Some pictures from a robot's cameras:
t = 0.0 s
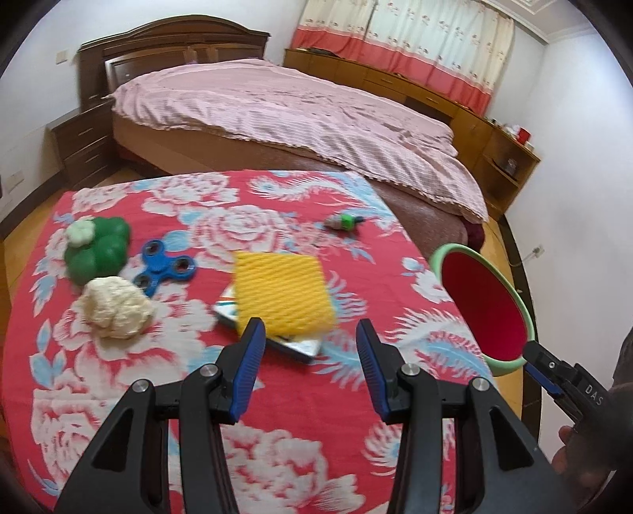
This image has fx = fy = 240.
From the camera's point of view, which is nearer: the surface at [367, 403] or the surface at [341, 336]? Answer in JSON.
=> {"answer": "surface at [367, 403]"}
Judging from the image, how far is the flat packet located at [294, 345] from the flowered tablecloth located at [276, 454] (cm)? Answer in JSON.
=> {"answer_cm": 8.8}
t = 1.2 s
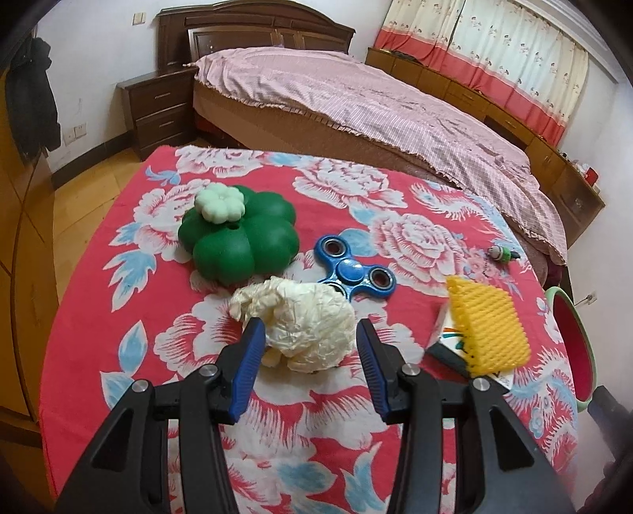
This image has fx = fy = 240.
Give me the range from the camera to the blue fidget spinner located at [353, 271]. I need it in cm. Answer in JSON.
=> {"answer_cm": 18.2}
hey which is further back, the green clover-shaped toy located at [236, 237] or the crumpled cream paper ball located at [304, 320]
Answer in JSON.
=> {"answer": "green clover-shaped toy"}
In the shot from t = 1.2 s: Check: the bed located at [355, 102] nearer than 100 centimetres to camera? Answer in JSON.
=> {"answer": true}
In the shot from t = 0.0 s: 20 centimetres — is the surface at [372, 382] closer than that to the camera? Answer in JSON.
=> {"answer": true}
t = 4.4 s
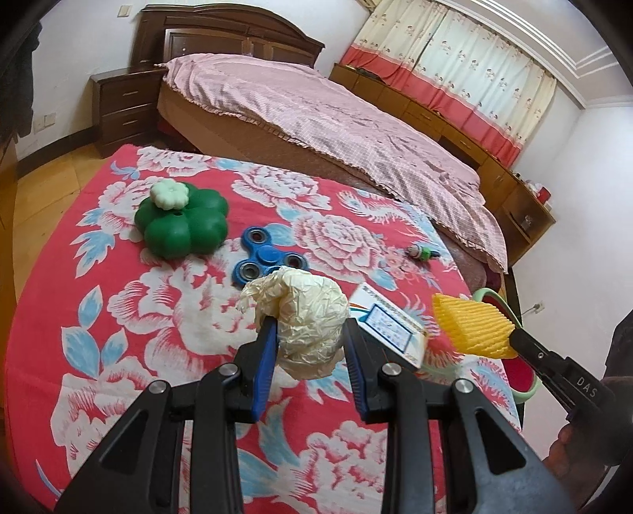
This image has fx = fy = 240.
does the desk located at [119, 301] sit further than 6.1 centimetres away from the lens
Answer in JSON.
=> {"answer": true}
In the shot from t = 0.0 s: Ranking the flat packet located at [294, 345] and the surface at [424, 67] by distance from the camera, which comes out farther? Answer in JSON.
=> {"answer": "surface at [424, 67]"}
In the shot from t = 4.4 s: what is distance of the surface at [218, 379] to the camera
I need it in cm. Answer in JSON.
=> {"answer_cm": 6.8}
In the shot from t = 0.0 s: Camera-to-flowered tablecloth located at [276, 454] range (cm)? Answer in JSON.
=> {"answer_cm": 13.3}
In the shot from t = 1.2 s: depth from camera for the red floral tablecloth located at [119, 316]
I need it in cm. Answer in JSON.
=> {"answer_cm": 13.1}
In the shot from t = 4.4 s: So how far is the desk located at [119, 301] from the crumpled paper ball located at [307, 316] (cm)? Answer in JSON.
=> {"answer_cm": 15.4}
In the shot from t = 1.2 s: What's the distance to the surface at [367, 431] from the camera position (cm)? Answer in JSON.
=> {"answer_cm": 12.0}
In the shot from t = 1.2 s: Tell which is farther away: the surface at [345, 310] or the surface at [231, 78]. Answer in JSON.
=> {"answer": "surface at [231, 78]"}
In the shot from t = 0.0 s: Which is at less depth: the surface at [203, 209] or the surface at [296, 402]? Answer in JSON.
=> {"answer": "surface at [296, 402]"}
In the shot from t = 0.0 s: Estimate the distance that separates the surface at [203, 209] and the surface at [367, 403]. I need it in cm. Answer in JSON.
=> {"answer_cm": 28.2}
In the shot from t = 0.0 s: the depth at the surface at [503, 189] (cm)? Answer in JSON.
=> {"answer_cm": 181.0}
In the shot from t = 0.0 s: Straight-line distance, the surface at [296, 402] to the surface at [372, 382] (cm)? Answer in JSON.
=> {"answer_cm": 10.7}
